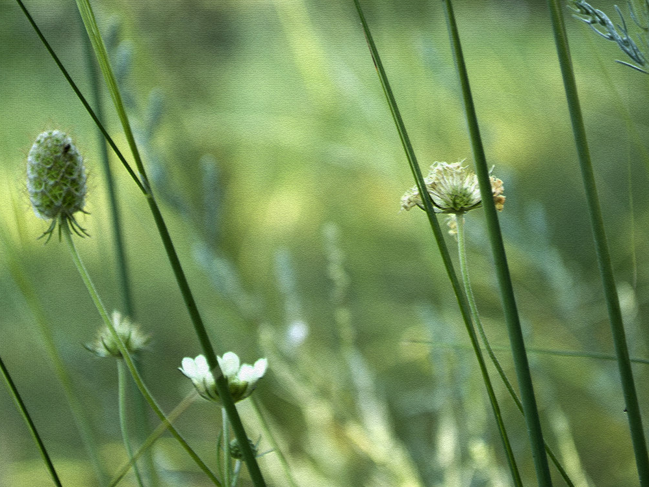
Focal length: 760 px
**Question:** Depth to the green seed pod at (56, 179), please. Tell me briefly.
**Answer:** About 15.4 cm.

**Question:** Looking at the picture, what's the actual width of the green seed pod at (56, 179)? Tell me briefly.
**Answer:** It's about 1.2 cm across.

**Question:** The length of the green seed pod at (56, 179) is what? Tell me briefly.
**Answer:** It measures roughly 1.9 cm.

